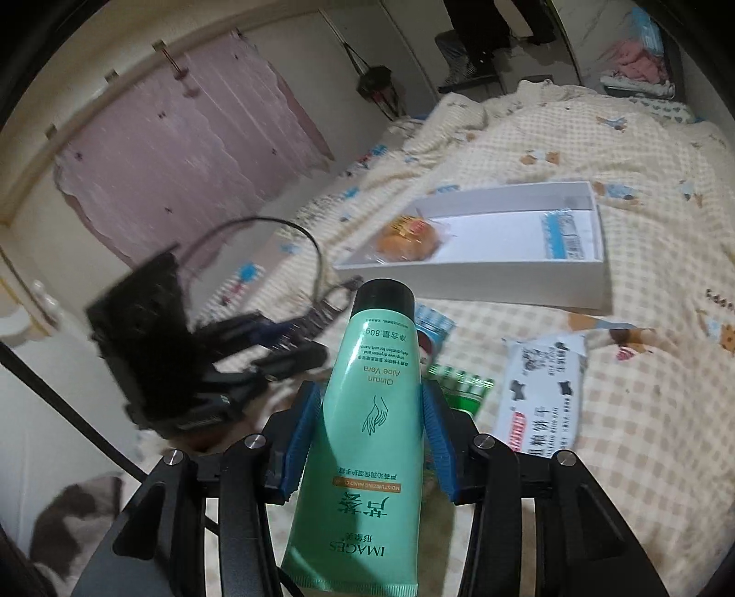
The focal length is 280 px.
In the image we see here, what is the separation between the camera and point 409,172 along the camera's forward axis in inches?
25.77

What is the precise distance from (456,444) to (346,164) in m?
2.032

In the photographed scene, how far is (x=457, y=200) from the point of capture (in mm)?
363

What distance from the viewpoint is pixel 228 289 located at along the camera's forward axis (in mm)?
1057

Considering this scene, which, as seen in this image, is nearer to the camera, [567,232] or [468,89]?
[567,232]

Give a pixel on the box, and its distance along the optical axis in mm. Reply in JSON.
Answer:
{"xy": [483, 280], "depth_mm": 203}

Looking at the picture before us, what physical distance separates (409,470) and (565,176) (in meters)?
0.436

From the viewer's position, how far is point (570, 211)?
0.264 m

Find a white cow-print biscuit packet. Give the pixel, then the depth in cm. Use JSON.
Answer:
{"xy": [542, 391], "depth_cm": 12.7}

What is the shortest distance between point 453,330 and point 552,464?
150mm

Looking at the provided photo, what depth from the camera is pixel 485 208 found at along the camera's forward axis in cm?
34.3

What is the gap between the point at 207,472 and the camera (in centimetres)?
6.6

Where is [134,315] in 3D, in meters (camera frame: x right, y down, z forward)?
(-0.149, 0.000, 0.133)

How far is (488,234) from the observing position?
311 mm

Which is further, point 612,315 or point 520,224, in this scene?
point 520,224

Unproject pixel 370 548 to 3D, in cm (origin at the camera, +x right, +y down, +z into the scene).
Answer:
(0.0, 6.8, 6.2)

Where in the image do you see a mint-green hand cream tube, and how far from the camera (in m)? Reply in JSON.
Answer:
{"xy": [377, 367], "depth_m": 0.116}

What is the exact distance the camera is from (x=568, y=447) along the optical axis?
0.099 m

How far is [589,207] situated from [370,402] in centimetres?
33.9

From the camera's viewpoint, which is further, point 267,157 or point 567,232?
point 267,157
